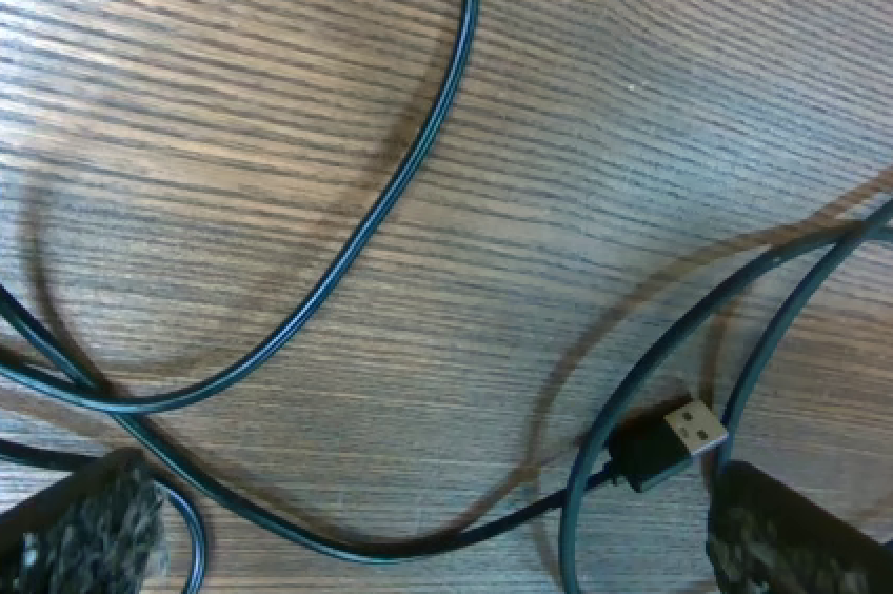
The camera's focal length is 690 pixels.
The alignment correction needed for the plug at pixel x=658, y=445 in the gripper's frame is 55mm right and 48mm down.
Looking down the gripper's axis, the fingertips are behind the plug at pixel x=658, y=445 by 62mm.
